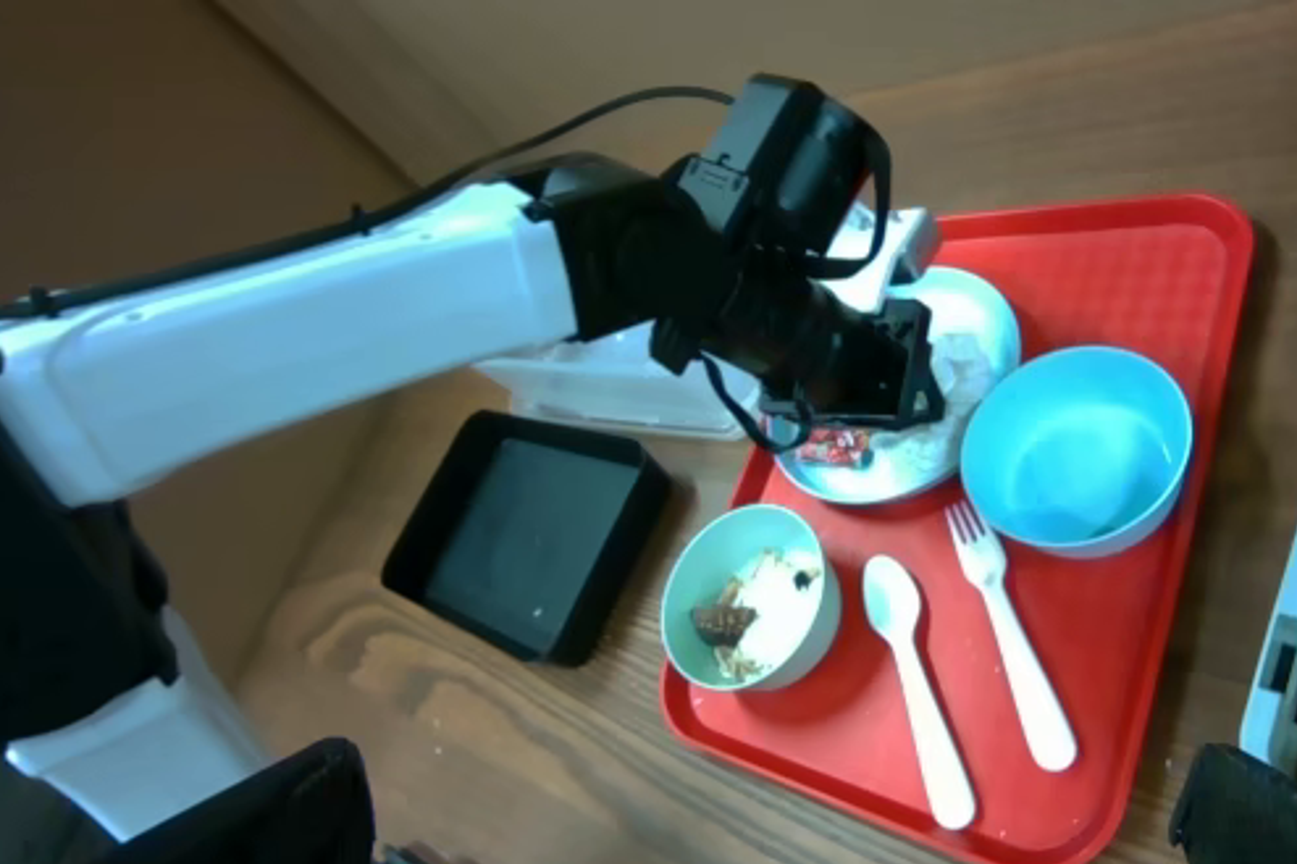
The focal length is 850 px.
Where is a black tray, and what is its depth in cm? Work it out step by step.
Position in the image: (536, 513)
Edges: (476, 632), (577, 430)
Size in the image = sqrt((577 - 476)^2 + (632 - 430)^2) = 226 px
Actual size: about 18.9 cm
Distance = focal length * actual size / size in the image = 850 * 18.9 / 226 = 71.1 cm
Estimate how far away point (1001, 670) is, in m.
0.46
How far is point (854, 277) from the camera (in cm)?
48.6
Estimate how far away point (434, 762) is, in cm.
67.0
